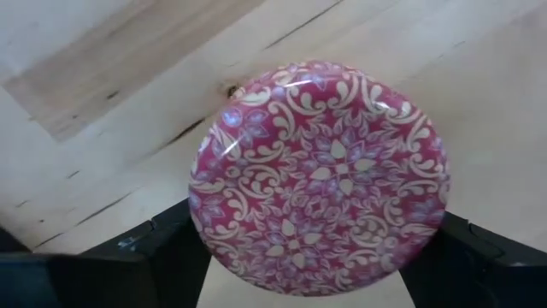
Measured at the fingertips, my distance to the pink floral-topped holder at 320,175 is 4.7 centimeters.
